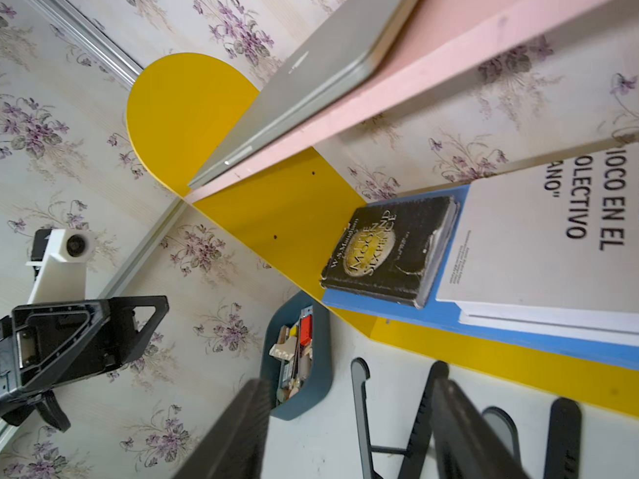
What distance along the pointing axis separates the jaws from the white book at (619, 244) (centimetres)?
About 14.9 centimetres, forward only.
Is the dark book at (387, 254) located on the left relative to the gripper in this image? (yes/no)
No
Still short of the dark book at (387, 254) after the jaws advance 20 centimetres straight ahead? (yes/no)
Yes
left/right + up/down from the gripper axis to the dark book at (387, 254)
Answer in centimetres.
In the gripper frame, pointing the fingers straight at the dark book at (387, 254) calls for a shift of 6.1 centimetres to the right and 18.0 centimetres down.
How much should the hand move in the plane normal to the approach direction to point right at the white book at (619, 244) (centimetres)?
You'd move 20.6 centimetres to the right and 4.5 centimetres down.
